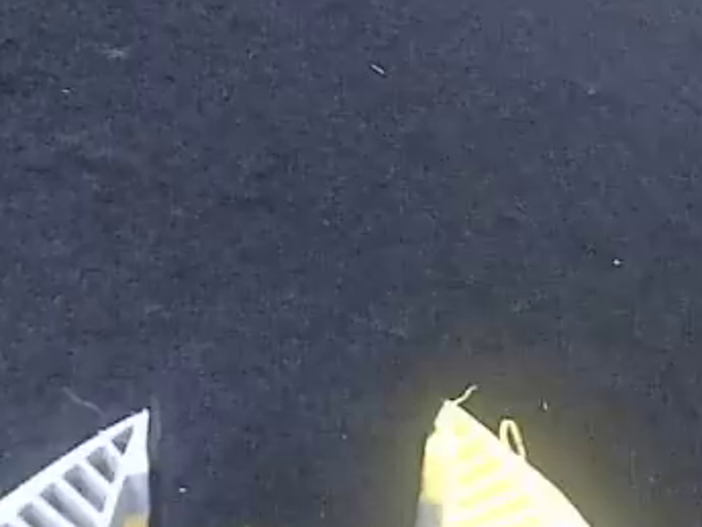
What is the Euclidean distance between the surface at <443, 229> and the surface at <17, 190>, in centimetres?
Straight line: 10 centimetres.
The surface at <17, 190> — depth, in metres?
Maybe 0.19 metres.
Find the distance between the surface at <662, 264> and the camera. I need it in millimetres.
It's 234 millimetres away.
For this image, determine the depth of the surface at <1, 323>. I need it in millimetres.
Maybe 179 millimetres.
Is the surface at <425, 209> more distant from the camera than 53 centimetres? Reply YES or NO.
NO
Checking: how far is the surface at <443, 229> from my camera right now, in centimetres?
Maybe 22 centimetres.
